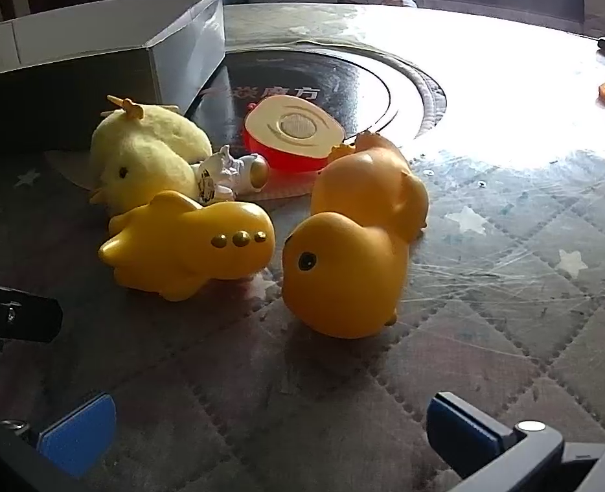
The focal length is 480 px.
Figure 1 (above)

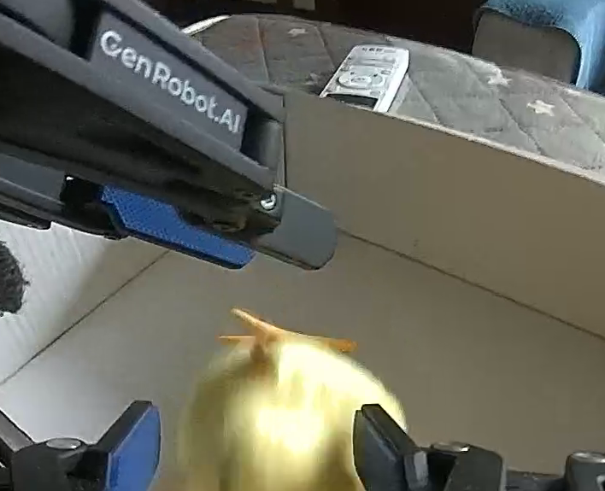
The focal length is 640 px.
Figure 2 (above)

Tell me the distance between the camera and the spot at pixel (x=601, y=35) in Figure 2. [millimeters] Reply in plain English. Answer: In camera coordinates, the spot at pixel (x=601, y=35) in Figure 2 has a depth of 1086 millimeters.
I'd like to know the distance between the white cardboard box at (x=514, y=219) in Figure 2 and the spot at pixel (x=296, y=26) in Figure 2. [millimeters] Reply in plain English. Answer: distance from the white cardboard box at (x=514, y=219) in Figure 2 to the spot at pixel (x=296, y=26) in Figure 2 is roughly 404 millimeters
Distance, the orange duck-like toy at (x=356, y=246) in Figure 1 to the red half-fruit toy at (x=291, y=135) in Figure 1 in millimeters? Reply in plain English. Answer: The red half-fruit toy at (x=291, y=135) in Figure 1 lies at a distance from the orange duck-like toy at (x=356, y=246) in Figure 1 of about 122 millimeters.
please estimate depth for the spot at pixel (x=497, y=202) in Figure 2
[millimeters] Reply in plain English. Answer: The spot at pixel (x=497, y=202) in Figure 2 lies at roughly 234 millimeters from the camera.
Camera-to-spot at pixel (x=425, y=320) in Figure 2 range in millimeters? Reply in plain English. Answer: Judging by eye, the spot at pixel (x=425, y=320) in Figure 2 is 248 millimeters from the camera.
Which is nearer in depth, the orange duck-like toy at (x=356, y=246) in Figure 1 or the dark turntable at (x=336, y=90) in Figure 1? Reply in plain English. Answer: The orange duck-like toy at (x=356, y=246) in Figure 1 and the dark turntable at (x=336, y=90) in Figure 1 differ in depth, and the closer of them is the orange duck-like toy.
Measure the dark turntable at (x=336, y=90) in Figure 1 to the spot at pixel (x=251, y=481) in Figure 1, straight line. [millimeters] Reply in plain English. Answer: The spot at pixel (x=251, y=481) in Figure 1 lies at a distance from the dark turntable at (x=336, y=90) in Figure 1 of about 315 millimeters.
